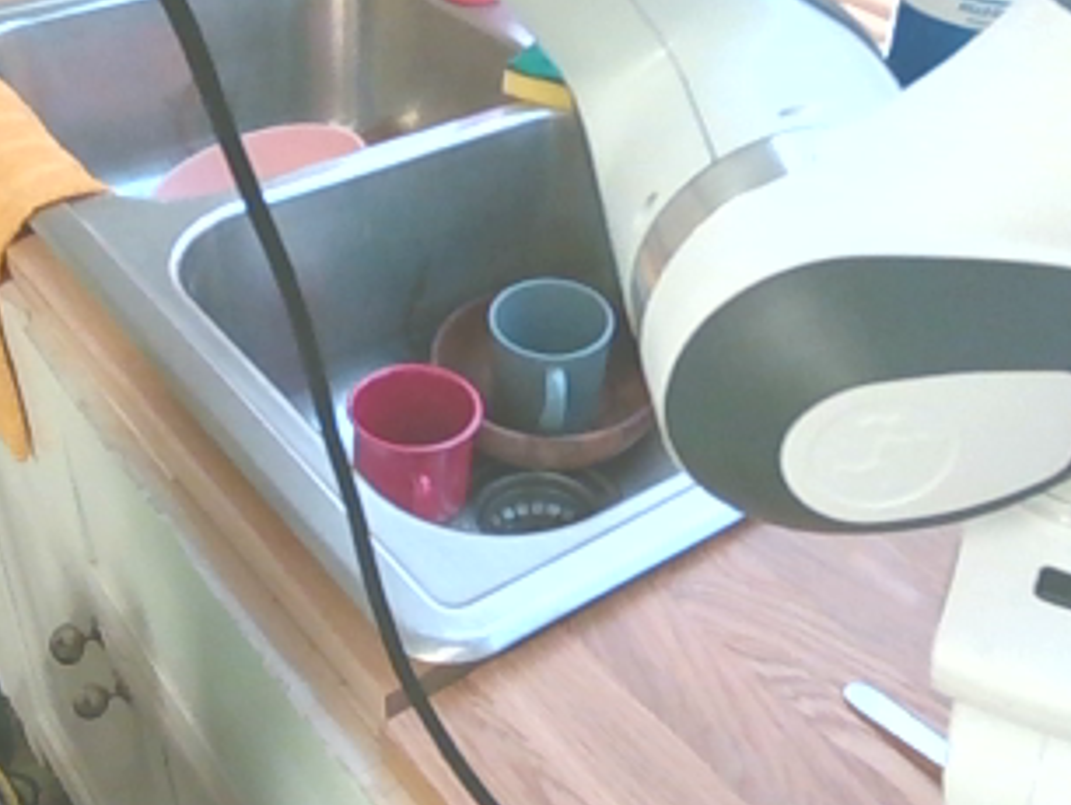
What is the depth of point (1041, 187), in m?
0.30
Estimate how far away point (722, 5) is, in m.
0.39
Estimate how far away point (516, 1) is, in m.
0.39
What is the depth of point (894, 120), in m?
0.32
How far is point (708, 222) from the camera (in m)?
0.34
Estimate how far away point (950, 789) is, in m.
0.38
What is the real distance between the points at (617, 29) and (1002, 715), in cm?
21.2
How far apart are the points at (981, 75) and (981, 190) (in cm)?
2.8
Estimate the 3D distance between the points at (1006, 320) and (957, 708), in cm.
13.0
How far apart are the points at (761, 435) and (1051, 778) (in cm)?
13.3
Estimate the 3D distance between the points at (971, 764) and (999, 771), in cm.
0.7
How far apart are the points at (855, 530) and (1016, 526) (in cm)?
7.1
